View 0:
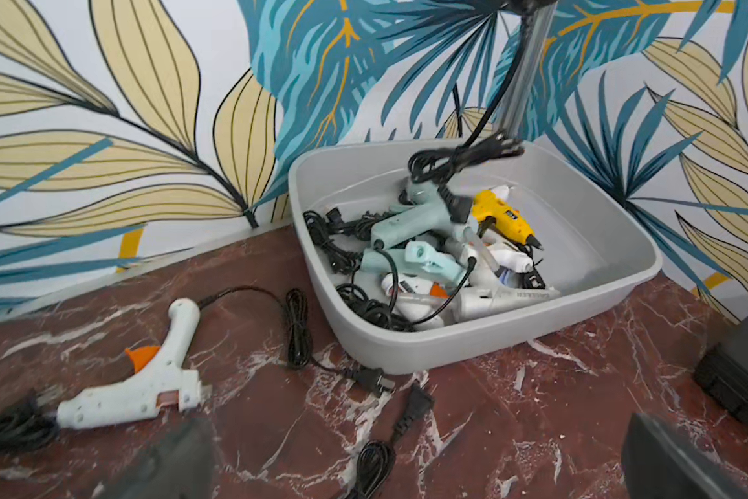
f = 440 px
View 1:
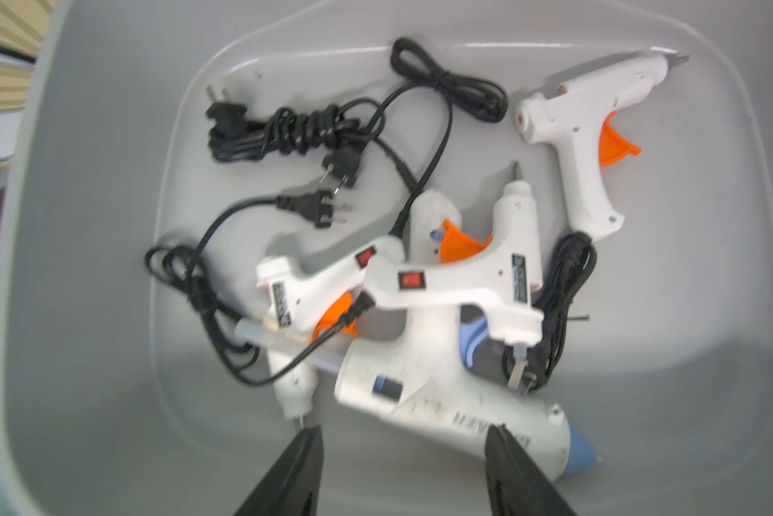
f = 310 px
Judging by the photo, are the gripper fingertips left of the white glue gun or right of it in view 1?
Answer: left
